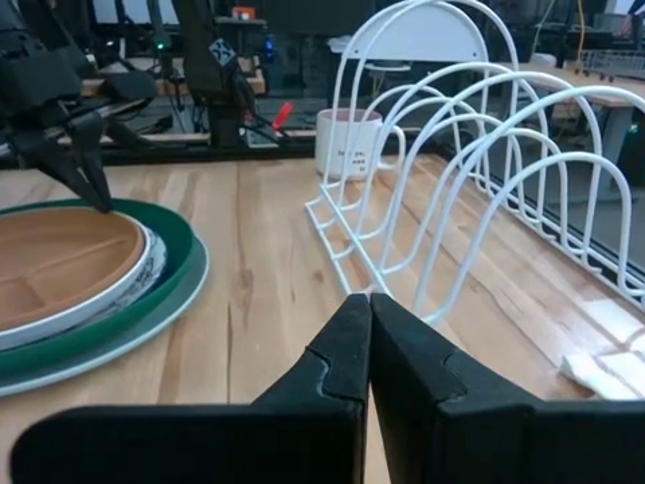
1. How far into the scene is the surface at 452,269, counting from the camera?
43.0cm.
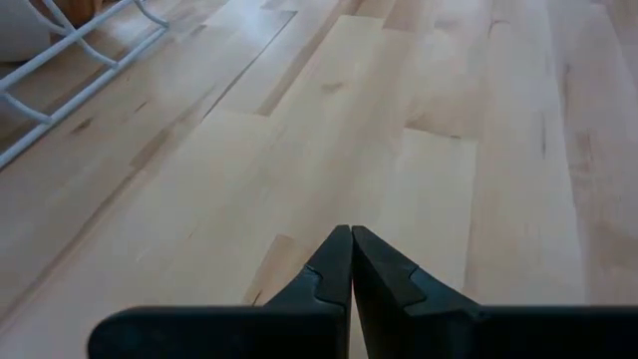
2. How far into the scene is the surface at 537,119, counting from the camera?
19.5cm.
